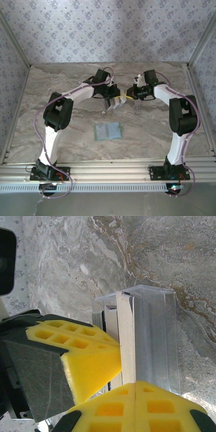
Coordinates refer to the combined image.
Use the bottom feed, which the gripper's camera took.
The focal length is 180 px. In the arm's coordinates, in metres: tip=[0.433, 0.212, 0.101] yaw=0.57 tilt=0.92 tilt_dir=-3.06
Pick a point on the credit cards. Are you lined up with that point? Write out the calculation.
Credit cards: at (126, 337)
Going straight down, the gripper lands at: (209, 360)
Offset right in the picture ≈ -0.014 m
Offset up in the picture ≈ 0.026 m
Picture right, in the arm's axes = (cos(yaw), sin(yaw)) = (cos(0.57), sin(0.57)) = (0.842, 0.540)
Picture up, in the arm's axes = (-sin(yaw), cos(yaw)) = (-0.540, 0.842)
Move = offset right * picture right + offset up * picture up = -0.014 * (0.842, 0.540) + 0.026 * (-0.540, 0.842) = (-0.026, 0.014) m
Goal = tip + move = (0.433, 0.212) + (-0.026, 0.014) = (0.407, 0.226) m
Distance to move = sqrt((-0.026)^2 + 0.014^2) = 0.030 m
Lined up (within 0.02 m)? 0.030 >= 0.02, so no
